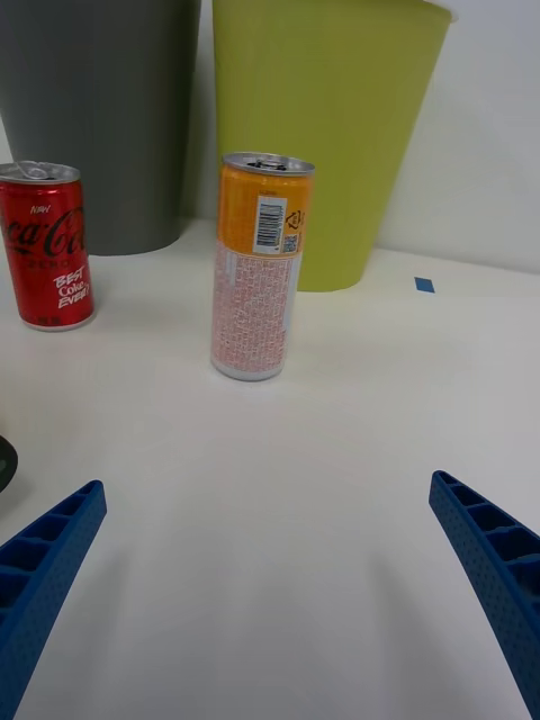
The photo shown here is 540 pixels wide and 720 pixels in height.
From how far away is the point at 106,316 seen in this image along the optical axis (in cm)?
34.4

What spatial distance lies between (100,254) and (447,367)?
0.342m

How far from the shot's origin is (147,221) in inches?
17.51

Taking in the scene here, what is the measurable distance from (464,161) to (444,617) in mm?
495

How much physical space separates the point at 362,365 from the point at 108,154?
0.947 feet

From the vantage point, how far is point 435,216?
54.5cm

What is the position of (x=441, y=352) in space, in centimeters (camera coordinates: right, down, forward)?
(14.2, -0.7, 36.0)

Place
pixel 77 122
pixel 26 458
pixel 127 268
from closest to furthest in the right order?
pixel 26 458, pixel 77 122, pixel 127 268

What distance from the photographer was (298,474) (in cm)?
23.3

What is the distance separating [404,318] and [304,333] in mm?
106

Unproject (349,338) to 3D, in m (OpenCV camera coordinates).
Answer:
(0.066, -0.019, 0.361)

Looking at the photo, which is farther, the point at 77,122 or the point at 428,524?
the point at 77,122

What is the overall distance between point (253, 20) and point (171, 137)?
0.141 metres

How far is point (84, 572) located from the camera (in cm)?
17.6

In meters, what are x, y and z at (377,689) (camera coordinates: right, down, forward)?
(0.038, 0.115, 0.153)

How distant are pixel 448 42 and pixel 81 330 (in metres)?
0.462

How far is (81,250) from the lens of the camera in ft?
0.990

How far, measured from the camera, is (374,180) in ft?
1.245

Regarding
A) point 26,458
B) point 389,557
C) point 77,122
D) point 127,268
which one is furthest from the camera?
point 127,268

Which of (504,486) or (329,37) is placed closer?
(504,486)

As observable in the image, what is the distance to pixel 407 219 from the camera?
0.553 meters

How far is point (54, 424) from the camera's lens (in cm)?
24.1
